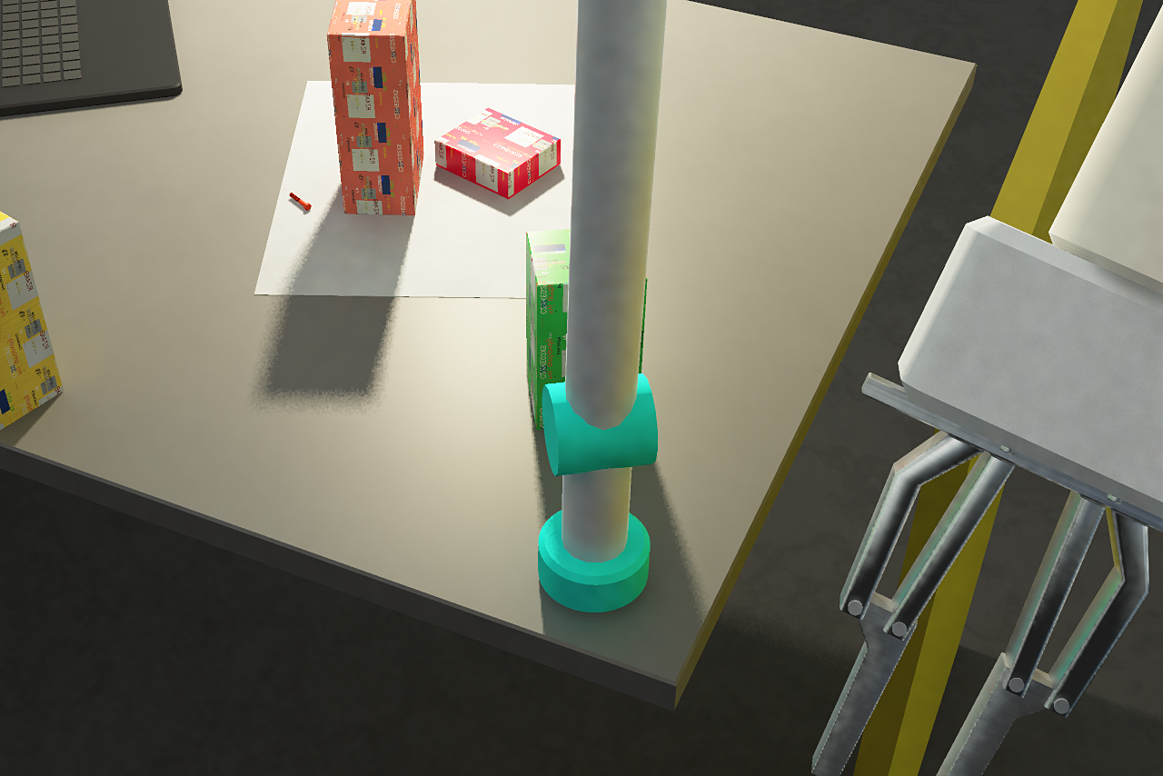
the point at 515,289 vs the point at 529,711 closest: point at 515,289
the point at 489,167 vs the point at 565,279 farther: point at 489,167
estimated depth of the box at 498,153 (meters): 1.37
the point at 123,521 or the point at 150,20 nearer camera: point at 150,20
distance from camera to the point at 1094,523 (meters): 0.46
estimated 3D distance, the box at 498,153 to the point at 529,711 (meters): 0.90
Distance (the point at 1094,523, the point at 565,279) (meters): 0.63
